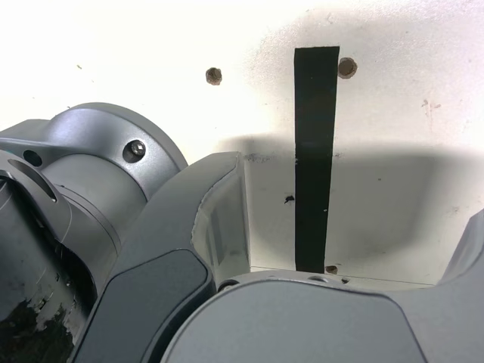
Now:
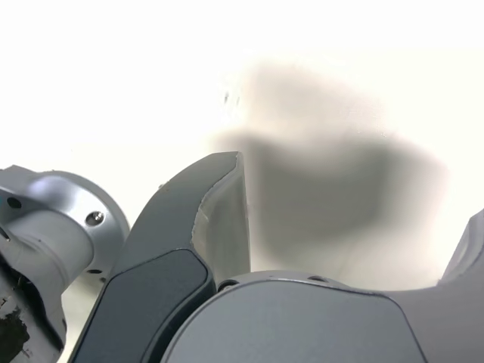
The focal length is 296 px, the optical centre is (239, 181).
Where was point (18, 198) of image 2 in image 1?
[36, 150]
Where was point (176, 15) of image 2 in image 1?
out of view
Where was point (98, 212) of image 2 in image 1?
[138, 145]
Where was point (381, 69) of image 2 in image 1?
out of view
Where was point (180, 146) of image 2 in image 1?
out of view
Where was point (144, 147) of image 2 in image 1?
[168, 12]
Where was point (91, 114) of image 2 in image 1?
out of view
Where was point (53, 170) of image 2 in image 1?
[69, 108]
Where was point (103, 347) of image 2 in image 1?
on the gripper
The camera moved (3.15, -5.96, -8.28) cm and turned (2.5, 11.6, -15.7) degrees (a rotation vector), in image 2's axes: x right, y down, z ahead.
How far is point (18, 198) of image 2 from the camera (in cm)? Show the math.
In image 1: (36, 150)
Lens distortion: small
Without the rotation = (36, 150) rotated by (-2.5, -11.6, 15.7) degrees = (-46, 86)
Parallax in y = 86 - 198 = -112 px
Pixels from centre = 86 - 181 = -95 px
Depth = (focal length · move down - pixels from centre · move ahead) / parallax = (296 · (-5.96) - (-95) · (-8.28)) / (-112) = (-1764.16 - 786.6) / (-112) = -2550.76 / (-112) = 22.8 cm
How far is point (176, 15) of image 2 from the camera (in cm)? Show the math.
In image 1: out of view, so can't triangulate
Depth ≈ 17.5 cm
